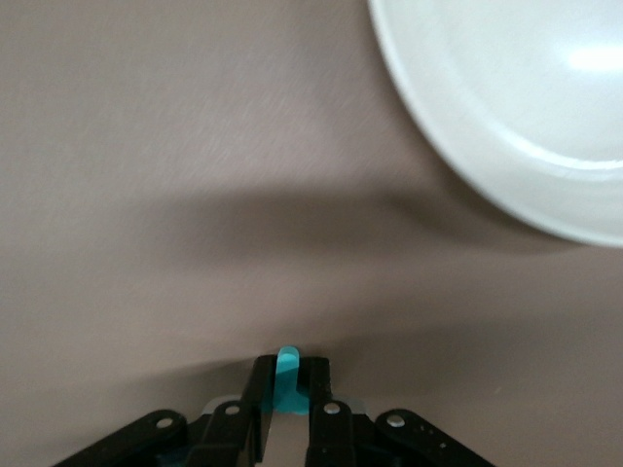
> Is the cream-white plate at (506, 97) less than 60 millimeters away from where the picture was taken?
No
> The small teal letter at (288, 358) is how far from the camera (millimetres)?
146
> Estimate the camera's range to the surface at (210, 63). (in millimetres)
140
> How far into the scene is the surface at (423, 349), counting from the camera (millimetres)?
161
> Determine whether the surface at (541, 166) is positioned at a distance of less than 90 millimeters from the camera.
No
